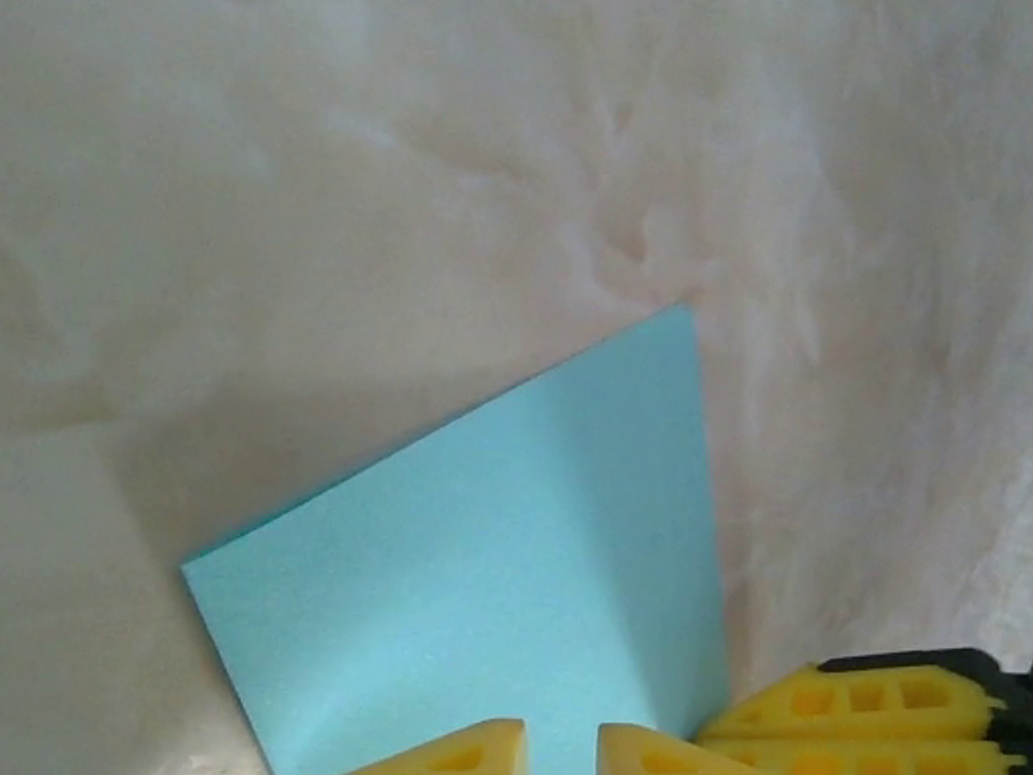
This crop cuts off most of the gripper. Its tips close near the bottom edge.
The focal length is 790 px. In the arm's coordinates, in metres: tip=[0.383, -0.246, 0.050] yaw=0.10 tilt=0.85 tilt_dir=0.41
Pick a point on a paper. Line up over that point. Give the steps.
Paper: pixel (490, 567)
Where the gripper would land: (400, 672)
Gap right in the image ≈ 0.017 m
Gap up in the image ≈ 0.011 m
Image right, in the arm's axes = (cos(yaw), sin(yaw)) = (cos(0.10), sin(0.10)) = (0.995, 0.100)
Image up, in the arm's axes = (-sin(yaw), cos(yaw)) = (-0.100, 0.995)
Move = gap right × image right + gap up × image up = 0.017 × (0.995, 0.100) + 0.011 × (-0.100, 0.995) = (0.016, 0.013) m
Target = tip + move = (0.383, -0.246) + (0.016, 0.013) = (0.399, -0.233) m
Distance to move = √(0.016² + 0.013²) = 0.021 m
Lined up before the move (within 0.02 m)? 0.021 ≥ 0.02, so no
